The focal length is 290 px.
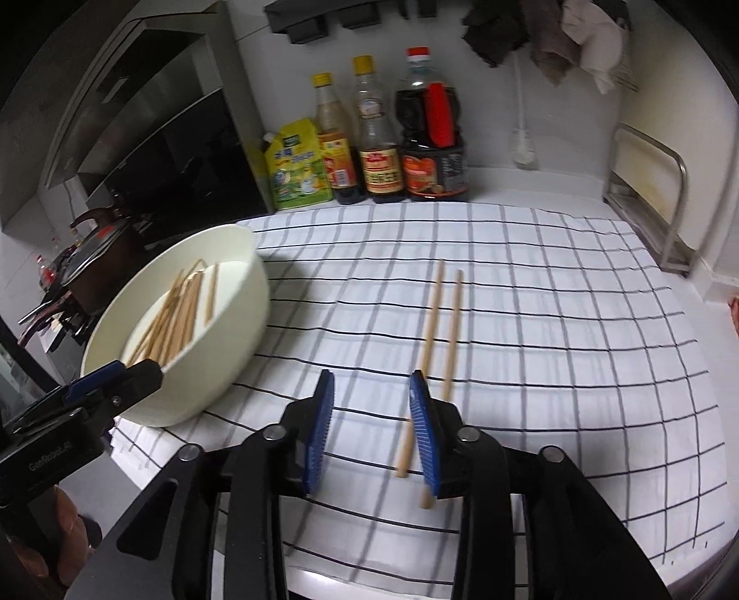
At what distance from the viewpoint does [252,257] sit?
0.823 feet

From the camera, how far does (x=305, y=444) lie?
0.07 meters

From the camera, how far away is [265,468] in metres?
0.06

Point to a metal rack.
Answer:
[656, 203]

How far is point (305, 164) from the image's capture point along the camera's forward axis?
481 millimetres

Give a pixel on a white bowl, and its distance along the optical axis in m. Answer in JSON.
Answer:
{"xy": [222, 360], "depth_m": 0.219}

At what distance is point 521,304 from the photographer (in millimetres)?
254

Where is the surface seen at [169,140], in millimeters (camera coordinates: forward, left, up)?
(413, 442, 383)

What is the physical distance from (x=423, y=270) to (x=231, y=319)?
0.21 meters

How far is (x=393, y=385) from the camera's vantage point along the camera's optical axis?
0.736ft

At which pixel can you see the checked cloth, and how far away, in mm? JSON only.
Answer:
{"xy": [578, 346], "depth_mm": 207}

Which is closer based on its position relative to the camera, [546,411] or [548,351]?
[546,411]

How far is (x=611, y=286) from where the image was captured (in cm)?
23.5

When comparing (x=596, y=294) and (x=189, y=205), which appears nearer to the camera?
(x=596, y=294)

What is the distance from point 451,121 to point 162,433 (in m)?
0.52

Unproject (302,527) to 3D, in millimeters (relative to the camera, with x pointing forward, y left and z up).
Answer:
(152, 47, -146)

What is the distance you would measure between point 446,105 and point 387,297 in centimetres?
27.5

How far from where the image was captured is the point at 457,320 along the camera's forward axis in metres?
0.26

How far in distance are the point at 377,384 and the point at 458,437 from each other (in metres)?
0.16

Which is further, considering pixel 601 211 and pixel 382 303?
pixel 601 211
